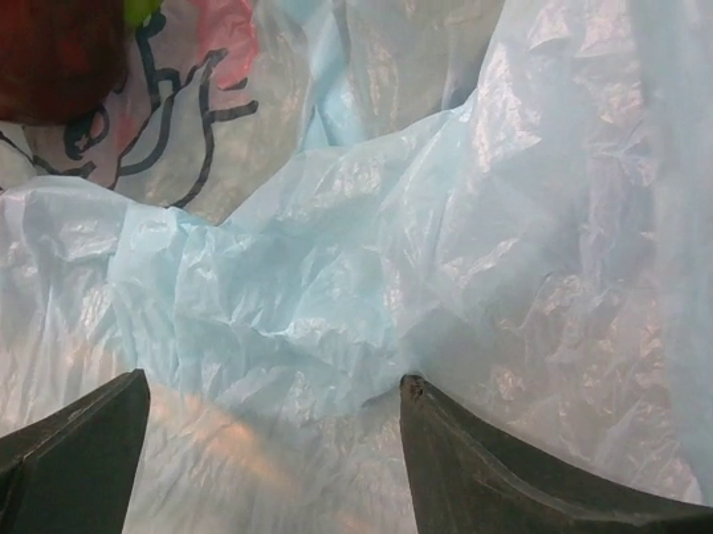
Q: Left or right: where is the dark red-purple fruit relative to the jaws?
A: Left.
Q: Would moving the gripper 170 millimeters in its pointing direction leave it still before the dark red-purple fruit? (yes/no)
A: No.
